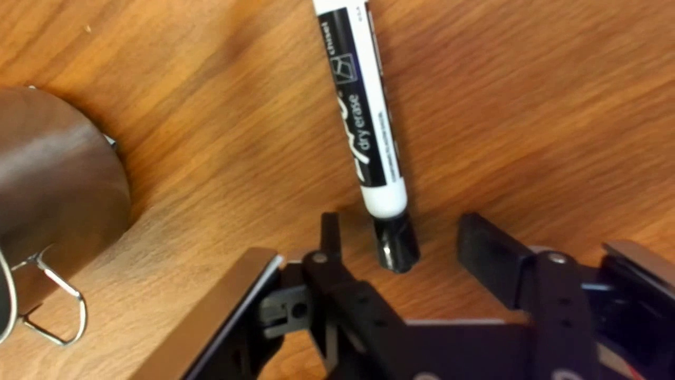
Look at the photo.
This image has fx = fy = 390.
camera-to-table located at (553, 132) distance: 6.1 inches
the pot located at (58, 169) distance from lens: 6.1 inches
farther target (pixel (395, 360), the marker located at (367, 124)): the marker located at (367, 124)
nearer of pixel (652, 285) and pixel (512, 63): pixel (652, 285)
d(the marker located at (367, 124), pixel (210, 254)): 4.7 inches
